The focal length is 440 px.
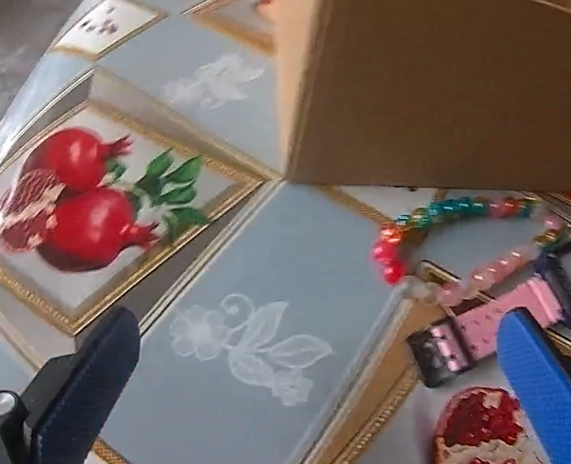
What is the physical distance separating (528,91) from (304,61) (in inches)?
3.66

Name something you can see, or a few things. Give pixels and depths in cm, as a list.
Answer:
- patterned tablecloth [198,284]: 17.0 cm

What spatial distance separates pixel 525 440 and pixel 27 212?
0.235 m

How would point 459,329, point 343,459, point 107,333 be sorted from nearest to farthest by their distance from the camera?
point 107,333, point 343,459, point 459,329

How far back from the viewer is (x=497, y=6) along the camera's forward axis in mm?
120

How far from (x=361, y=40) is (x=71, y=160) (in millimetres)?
142

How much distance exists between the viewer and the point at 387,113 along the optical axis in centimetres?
16.6

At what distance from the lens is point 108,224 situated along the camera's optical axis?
178 mm

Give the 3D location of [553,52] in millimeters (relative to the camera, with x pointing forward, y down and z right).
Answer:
(136, -67, 102)

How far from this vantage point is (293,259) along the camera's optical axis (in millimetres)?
181

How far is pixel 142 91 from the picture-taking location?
22.1cm

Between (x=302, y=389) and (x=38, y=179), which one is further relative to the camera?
(x=38, y=179)

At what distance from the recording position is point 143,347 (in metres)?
0.154

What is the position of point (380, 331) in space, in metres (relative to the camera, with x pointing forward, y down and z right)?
(0.169, 0.040, 0.037)

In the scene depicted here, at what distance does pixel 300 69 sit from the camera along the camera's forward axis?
0.526 ft

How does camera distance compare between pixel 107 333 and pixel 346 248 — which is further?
pixel 346 248

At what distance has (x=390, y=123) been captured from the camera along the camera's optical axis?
172 mm

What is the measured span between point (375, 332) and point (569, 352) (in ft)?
0.319
